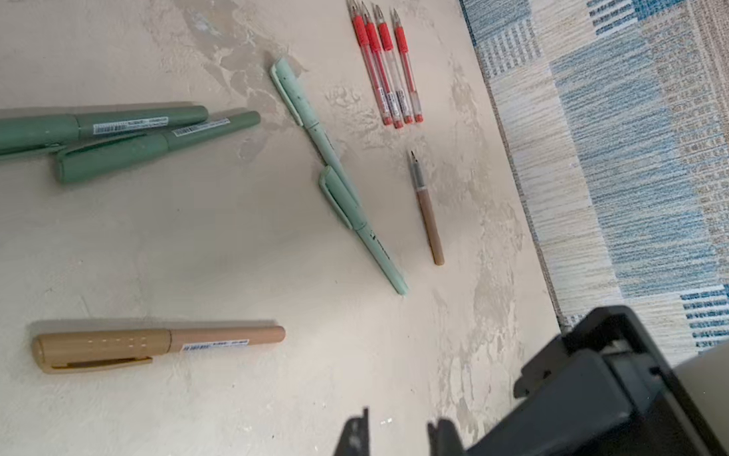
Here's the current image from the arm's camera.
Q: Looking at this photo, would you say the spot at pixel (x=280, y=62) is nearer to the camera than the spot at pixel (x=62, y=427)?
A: no
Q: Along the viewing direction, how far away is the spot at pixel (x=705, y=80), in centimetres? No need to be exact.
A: 60
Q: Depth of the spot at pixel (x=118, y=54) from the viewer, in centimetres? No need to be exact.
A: 28
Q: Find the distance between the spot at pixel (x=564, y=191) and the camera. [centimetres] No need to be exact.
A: 76
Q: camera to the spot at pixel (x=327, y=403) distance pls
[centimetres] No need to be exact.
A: 34
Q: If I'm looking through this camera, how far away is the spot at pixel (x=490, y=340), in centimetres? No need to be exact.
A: 56
